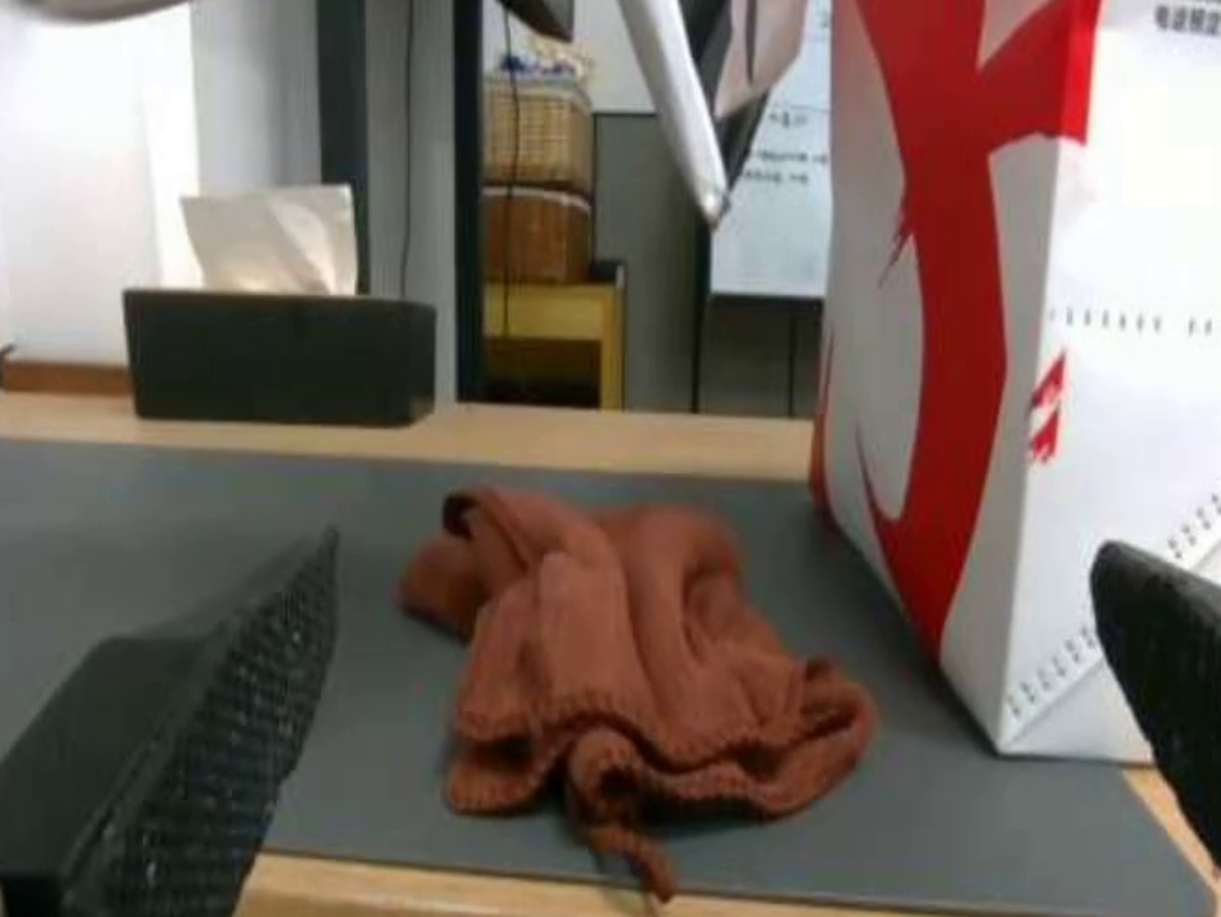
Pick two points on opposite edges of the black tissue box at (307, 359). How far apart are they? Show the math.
True size ≈ 24.9 cm
Edges: (128, 352), (432, 364)
Size in the image = √((432 − 128)² + (364 − 352)²) = 304 px
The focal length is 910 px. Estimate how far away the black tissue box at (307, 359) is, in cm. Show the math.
Distance = focal length × true size / size in the image = 910 × 24.9 / 304 = 74.5 cm
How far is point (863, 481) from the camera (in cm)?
40.3
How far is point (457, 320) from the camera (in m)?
1.398
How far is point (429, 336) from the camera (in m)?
0.827
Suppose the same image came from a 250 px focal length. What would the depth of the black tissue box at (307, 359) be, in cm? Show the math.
Distance = focal length × true size / size in the image = 250 × 24.9 / 304 = 20.5 cm
